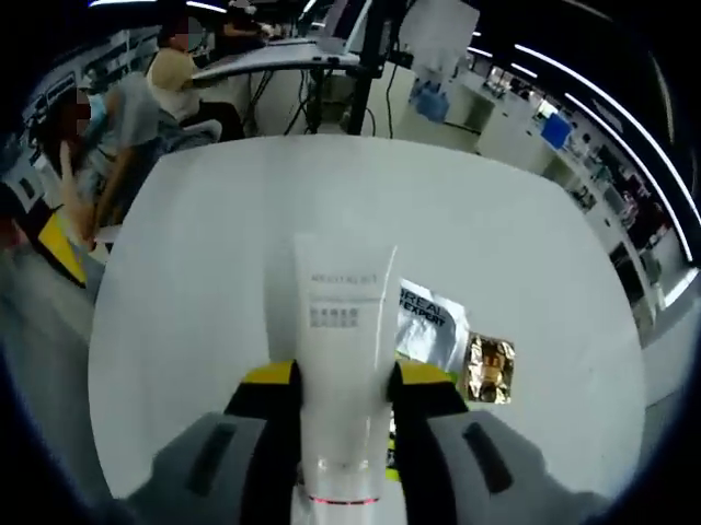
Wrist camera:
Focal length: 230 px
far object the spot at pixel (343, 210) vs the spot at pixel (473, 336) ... The spot at pixel (343, 210).
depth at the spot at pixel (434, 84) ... 251.2 cm.
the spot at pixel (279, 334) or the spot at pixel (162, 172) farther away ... The spot at pixel (162, 172).
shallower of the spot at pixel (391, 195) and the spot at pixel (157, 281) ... The spot at pixel (157, 281).
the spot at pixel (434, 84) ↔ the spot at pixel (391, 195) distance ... 362.8 cm.
